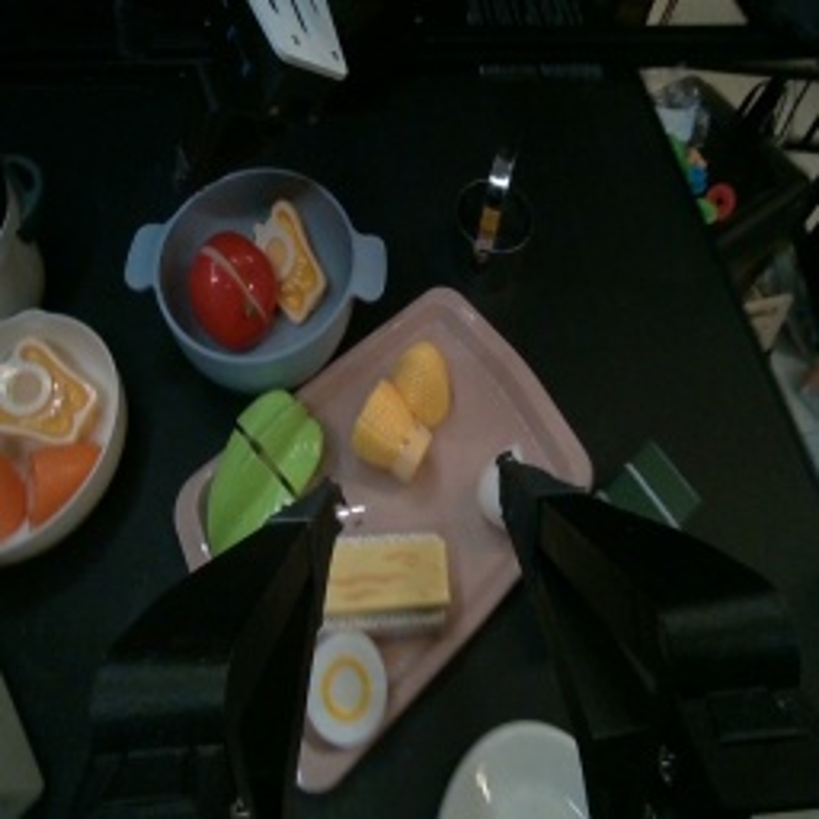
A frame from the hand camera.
**Question:** Which sits closer to the frame's right border: the yellow starfruit or the green leaf?
**Answer:** The yellow starfruit.

**Question:** If the yellow starfruit is handed over to where the green leaf sits, which way does it travel in the image, left or right?
**Answer:** Left.

